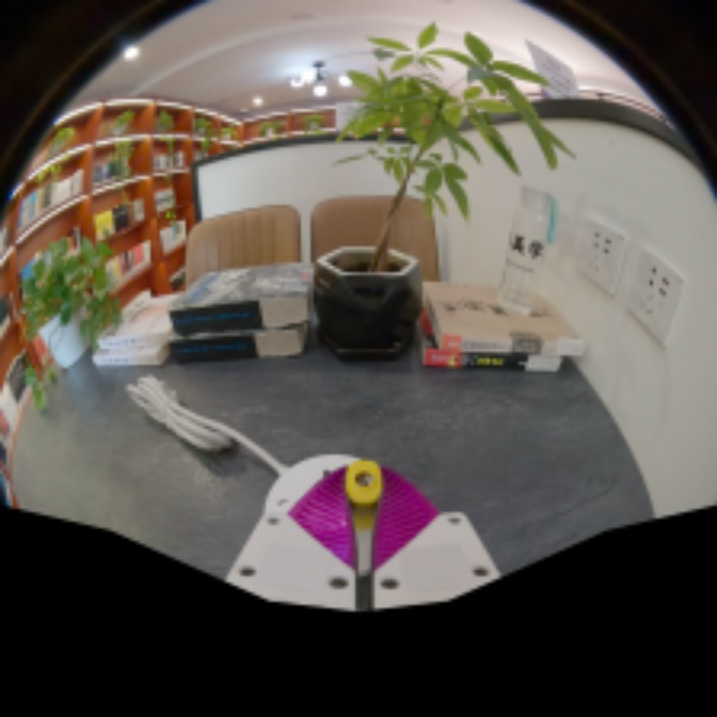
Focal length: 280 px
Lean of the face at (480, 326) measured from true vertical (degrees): 90
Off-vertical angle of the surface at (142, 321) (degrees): 89
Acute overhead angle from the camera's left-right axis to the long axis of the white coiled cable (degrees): 22
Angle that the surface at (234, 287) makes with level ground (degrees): 2
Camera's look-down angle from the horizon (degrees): 37
